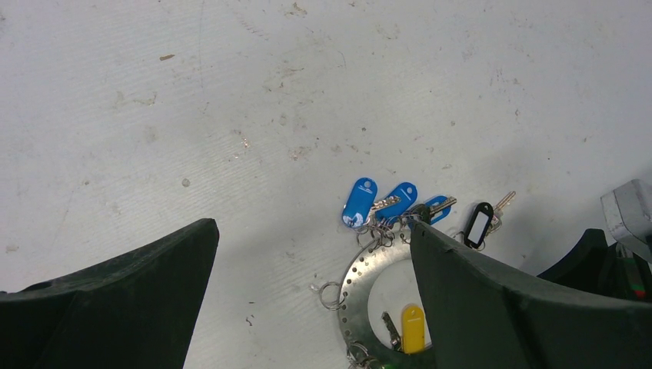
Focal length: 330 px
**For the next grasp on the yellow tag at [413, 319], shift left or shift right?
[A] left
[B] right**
[B]

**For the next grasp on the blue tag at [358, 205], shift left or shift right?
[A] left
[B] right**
[B]

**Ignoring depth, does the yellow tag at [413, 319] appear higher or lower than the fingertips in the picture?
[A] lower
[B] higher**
[A]

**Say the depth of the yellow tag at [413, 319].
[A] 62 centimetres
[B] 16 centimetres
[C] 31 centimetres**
[C]

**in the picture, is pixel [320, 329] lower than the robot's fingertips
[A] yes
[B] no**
[A]

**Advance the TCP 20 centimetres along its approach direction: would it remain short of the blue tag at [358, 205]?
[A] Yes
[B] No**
[B]

